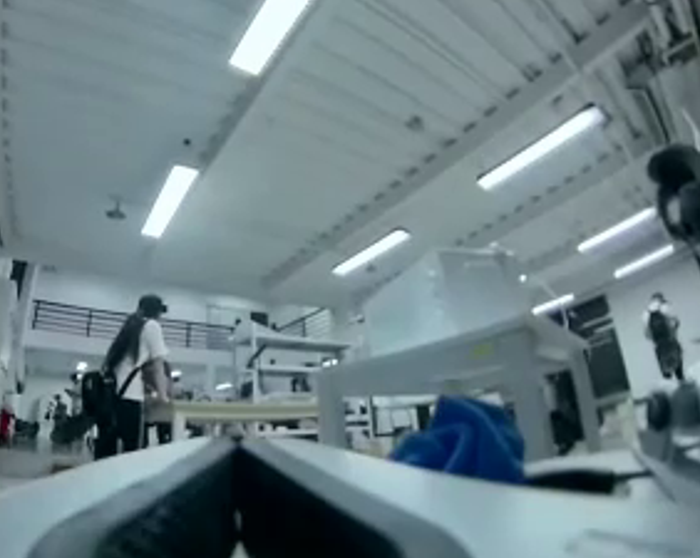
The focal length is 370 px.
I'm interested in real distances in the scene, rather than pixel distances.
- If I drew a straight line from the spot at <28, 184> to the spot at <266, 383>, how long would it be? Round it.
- 3.5 meters
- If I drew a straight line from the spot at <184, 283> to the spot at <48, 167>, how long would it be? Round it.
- 2.5 meters
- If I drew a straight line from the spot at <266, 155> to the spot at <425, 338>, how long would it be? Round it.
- 2.5 meters
